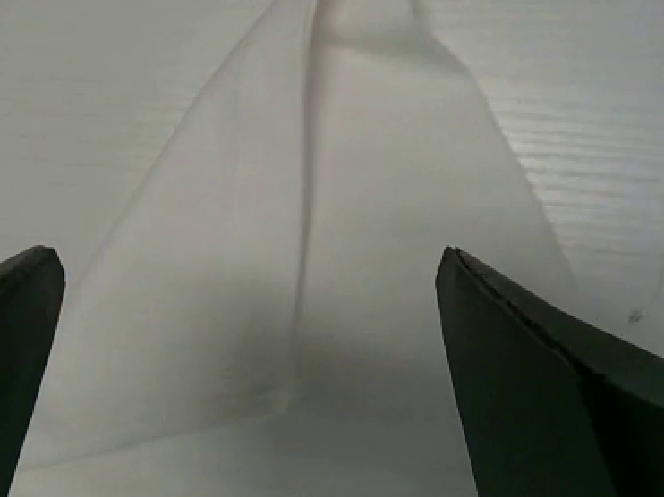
The actual distance between point (194, 143) and point (95, 385) is close to 0.09 m.
The distance from the camera to point (570, 93) is 0.21 m.
The estimated depth of point (319, 381) from the camera is 0.22 m.
Along the camera's viewing axis, point (194, 143) is 0.23 m out.
In the real scene, point (255, 277) and point (570, 93) are separated by 0.11 m, point to point.
Seen from the camera, point (561, 188) lies at a depth of 0.21 m.
